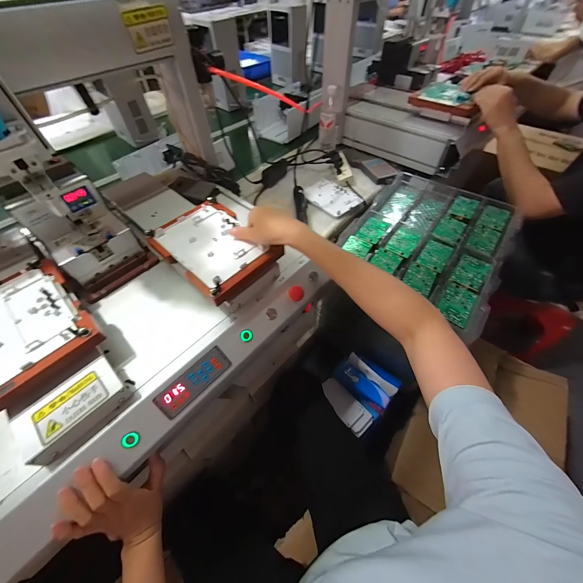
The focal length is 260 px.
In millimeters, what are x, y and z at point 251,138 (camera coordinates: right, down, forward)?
(-190, -726, 1226)

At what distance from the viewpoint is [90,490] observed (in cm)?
32.2

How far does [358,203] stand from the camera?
0.83 meters

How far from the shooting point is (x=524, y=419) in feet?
2.57

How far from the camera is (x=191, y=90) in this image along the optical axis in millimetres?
547

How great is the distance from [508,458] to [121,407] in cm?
44.5

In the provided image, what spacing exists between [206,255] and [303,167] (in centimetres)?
69.5

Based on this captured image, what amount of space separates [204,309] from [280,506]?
50.7 cm

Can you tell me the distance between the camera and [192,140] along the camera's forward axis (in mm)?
638

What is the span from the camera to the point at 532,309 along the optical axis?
1.04 meters

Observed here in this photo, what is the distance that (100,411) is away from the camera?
0.35m

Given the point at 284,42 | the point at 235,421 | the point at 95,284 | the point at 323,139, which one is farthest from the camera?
the point at 284,42

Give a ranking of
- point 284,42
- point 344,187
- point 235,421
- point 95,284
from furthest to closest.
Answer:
point 284,42 > point 344,187 > point 235,421 > point 95,284

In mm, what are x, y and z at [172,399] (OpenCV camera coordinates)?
(-176, 160, 384)

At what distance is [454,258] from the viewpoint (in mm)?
631

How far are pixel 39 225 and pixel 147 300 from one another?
0.694 feet

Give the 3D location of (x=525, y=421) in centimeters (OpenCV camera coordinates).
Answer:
(70.6, 39.3, 77.9)

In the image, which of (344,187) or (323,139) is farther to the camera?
(323,139)

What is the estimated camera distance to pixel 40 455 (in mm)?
314

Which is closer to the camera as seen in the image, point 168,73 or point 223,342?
point 223,342

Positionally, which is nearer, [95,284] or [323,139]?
[95,284]

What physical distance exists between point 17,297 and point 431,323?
61.4 cm

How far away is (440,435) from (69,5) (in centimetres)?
74.8
